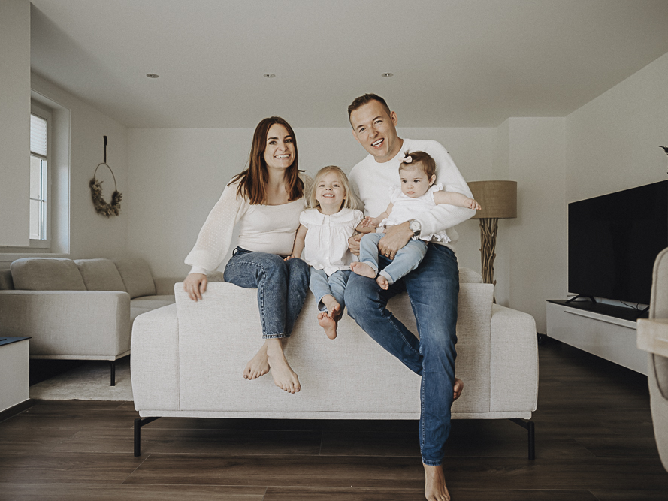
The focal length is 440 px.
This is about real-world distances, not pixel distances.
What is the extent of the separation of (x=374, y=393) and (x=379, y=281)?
473 millimetres

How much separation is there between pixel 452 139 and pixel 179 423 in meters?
4.41

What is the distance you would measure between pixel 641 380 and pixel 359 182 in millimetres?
2346

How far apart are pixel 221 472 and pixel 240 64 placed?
295 centimetres

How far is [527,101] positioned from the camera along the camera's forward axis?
428 cm

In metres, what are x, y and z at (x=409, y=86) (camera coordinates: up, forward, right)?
(1.46, 3.90, 0.67)

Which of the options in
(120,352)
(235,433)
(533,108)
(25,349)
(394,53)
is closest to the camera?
(235,433)

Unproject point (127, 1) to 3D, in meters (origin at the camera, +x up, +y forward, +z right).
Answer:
(1.45, 2.55, -1.20)

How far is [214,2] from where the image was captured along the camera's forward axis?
257 cm

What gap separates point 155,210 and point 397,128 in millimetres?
3068

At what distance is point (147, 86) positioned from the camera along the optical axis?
389 centimetres

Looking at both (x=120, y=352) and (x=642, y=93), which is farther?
(x=642, y=93)

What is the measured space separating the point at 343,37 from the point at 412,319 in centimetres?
220

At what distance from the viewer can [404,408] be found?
169 cm

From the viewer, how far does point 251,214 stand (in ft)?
6.64

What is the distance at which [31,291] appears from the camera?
2756mm

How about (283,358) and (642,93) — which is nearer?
(283,358)

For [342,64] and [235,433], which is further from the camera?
[342,64]

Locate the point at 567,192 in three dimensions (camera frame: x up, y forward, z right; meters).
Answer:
(0.62, 4.70, 2.50)

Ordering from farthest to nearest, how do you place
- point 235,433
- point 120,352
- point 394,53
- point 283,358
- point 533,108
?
point 533,108 → point 394,53 → point 120,352 → point 235,433 → point 283,358

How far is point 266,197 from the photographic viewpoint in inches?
80.8

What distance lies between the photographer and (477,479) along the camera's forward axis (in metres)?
1.51

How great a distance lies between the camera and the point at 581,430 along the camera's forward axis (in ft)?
6.45
